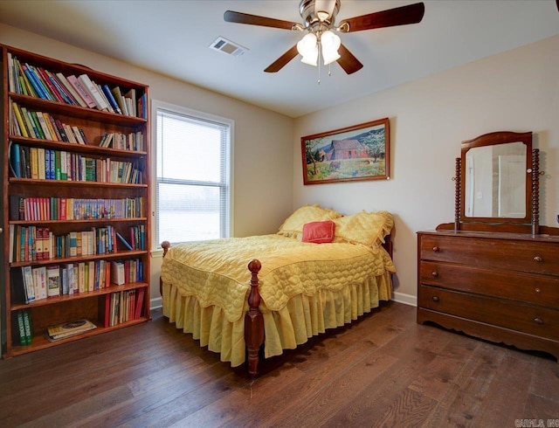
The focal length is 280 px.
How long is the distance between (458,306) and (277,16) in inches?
108

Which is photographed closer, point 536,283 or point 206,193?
point 536,283

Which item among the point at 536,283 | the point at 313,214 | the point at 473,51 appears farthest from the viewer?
the point at 313,214

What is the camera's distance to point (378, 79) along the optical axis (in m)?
3.04

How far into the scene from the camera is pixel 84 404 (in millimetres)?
1517

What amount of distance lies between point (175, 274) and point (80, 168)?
3.96ft

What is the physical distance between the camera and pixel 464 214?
2.72m

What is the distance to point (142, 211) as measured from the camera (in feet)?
8.77

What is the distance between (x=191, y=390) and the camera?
1637 millimetres

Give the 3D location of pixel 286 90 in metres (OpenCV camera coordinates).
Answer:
(0.09, -1.48, 3.34)

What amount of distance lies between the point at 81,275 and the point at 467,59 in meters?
4.02

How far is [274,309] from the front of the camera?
1.81 meters

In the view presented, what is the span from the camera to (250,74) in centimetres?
295

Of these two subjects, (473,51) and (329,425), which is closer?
(329,425)

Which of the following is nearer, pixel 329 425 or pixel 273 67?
pixel 329 425

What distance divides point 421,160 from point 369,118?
33.3 inches

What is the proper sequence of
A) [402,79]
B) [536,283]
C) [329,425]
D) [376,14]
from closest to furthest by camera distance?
[329,425], [376,14], [536,283], [402,79]

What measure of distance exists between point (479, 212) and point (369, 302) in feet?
4.43

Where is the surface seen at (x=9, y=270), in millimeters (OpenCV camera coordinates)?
(-1937, 404, 1990)

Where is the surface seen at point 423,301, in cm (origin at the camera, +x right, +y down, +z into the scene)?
(132, 81, 256)

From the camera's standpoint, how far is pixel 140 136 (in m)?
2.67

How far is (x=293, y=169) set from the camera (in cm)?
441

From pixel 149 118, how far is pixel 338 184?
7.95 ft
